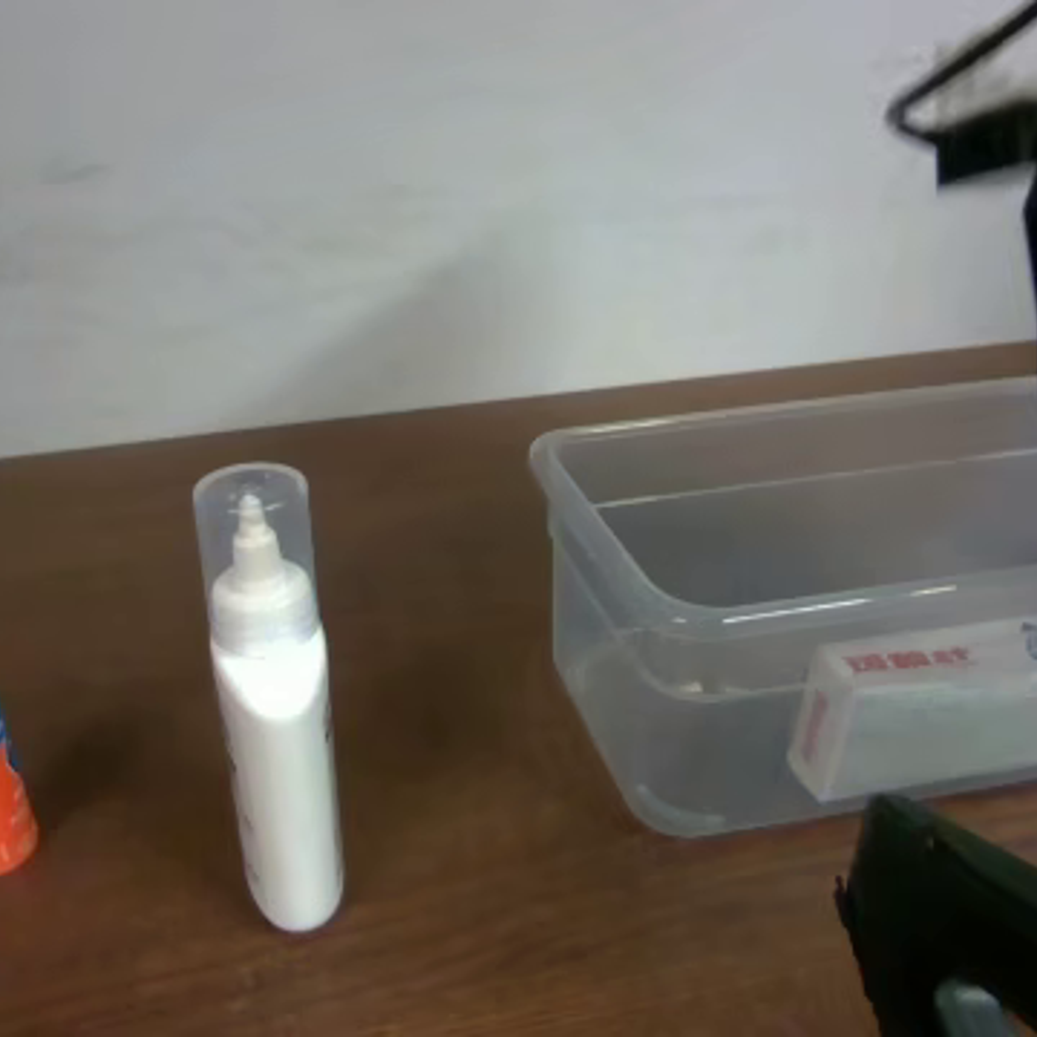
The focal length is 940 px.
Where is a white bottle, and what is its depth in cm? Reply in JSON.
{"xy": [266, 617], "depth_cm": 23.9}
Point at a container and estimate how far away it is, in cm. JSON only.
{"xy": [779, 531], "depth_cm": 40.0}
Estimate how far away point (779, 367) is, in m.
0.699
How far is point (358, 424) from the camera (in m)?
0.632
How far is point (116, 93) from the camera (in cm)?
52.2
